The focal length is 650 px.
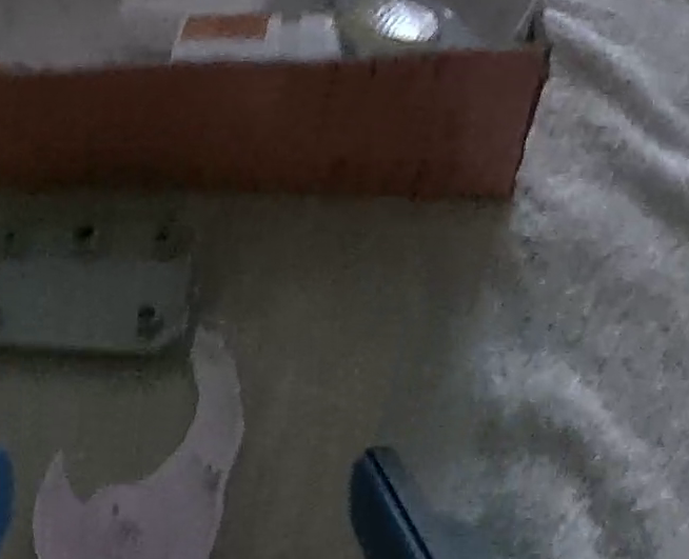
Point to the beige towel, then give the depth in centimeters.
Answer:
[676,360], 15.8 centimeters

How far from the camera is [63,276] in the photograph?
16.1 centimetres

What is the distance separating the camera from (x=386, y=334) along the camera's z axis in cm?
15.9

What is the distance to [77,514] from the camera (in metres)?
0.128

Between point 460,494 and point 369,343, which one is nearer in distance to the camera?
point 460,494

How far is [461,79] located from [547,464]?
0.092 meters

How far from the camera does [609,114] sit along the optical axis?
0.209m

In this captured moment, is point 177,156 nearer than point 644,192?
Yes

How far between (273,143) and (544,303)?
0.271 feet

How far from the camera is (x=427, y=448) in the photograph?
0.471ft

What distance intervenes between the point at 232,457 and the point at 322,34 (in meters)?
0.109

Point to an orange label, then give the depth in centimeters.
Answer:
[257, 33], 16.1 centimeters

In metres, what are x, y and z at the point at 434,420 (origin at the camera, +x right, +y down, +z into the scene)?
(0.022, 0.032, 0.147)

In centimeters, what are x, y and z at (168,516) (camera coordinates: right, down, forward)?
(-3.7, 5.2, 13.0)

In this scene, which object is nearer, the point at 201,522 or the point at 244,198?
the point at 201,522

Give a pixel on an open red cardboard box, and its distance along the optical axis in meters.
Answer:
(140, 138), 0.164 meters

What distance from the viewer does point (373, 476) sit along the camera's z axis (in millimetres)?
104

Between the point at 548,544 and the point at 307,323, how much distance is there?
8.0cm

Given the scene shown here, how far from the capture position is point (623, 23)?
9.62 inches

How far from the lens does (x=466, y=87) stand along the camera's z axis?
152 mm
